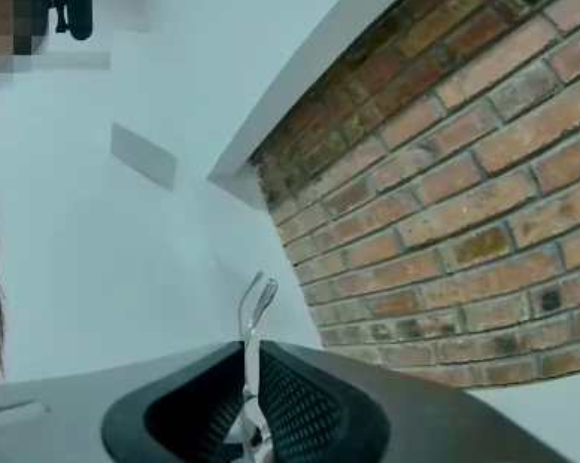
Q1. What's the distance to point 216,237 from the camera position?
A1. 55.1 cm.

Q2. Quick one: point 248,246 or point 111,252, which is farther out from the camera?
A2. Point 248,246.

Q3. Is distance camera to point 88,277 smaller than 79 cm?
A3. Yes.

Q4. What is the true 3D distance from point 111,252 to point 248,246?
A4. 33.8 cm.

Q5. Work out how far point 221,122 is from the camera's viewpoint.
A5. 47.2 cm.

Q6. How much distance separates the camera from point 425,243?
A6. 37.9 cm.

